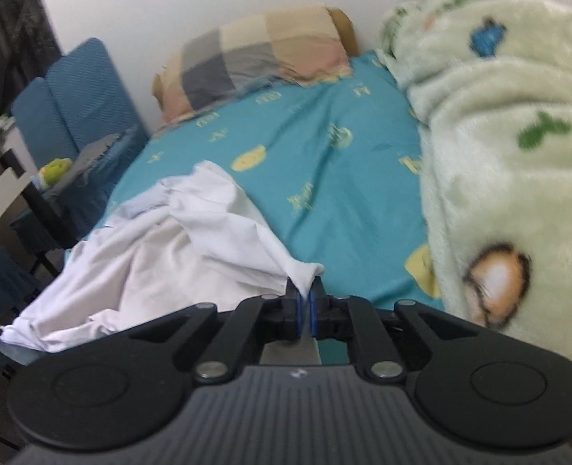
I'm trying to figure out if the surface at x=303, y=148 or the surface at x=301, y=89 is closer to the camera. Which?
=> The surface at x=303, y=148 sits closer.
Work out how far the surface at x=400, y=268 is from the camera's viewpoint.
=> 11.9 in, roughly.
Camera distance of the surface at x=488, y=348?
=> Roughly 2.2 in.
